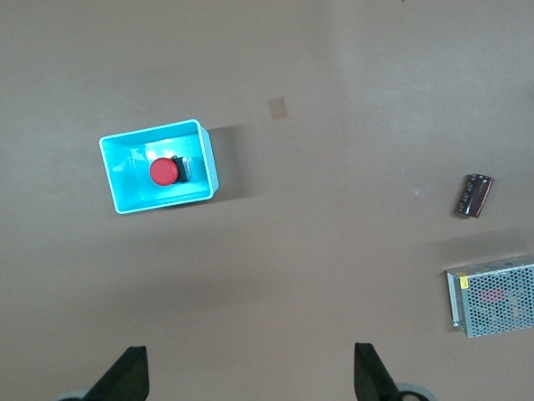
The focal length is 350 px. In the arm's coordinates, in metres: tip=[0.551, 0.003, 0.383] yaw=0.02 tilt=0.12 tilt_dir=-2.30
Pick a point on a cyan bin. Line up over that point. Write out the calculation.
Cyan bin: pixel (207, 163)
Going straight down, the gripper lands at: (288, 216)
Offset right in the image ≈ -0.106 m
Offset up in the image ≈ 0.086 m
Image right, in the arm's axes = (cos(yaw), sin(yaw)) = (cos(0.02), sin(0.02)) = (1.000, 0.020)
Image up, in the arm's axes = (-sin(yaw), cos(yaw)) = (-0.020, 1.000)
Move = offset right * image right + offset up * image up = -0.106 * (1.000, 0.020) + 0.086 * (-0.020, 1.000) = (-0.108, 0.084) m
Goal = tip + move = (0.551, 0.003) + (-0.108, 0.084) = (0.443, 0.087) m
Distance to move = sqrt((-0.108)^2 + 0.084^2) = 0.137 m
Lined up before the move (within 0.02 m)? 0.137 >= 0.02, so no
